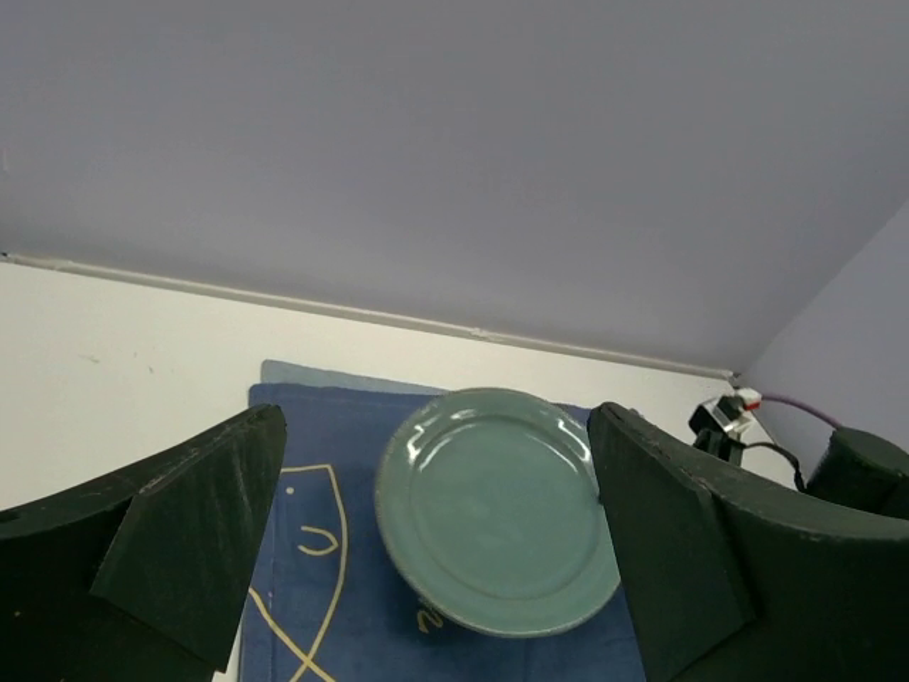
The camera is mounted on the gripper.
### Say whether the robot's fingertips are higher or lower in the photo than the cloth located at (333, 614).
In the photo, the robot's fingertips appear higher than the cloth located at (333, 614).

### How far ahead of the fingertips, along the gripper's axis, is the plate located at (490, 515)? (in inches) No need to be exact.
I'd say 4 inches.

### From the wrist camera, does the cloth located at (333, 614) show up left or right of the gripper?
Left, I think.

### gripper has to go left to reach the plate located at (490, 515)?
No

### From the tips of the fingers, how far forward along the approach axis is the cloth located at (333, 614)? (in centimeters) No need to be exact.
About 3 centimeters along the axis.

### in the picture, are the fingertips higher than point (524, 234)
No.

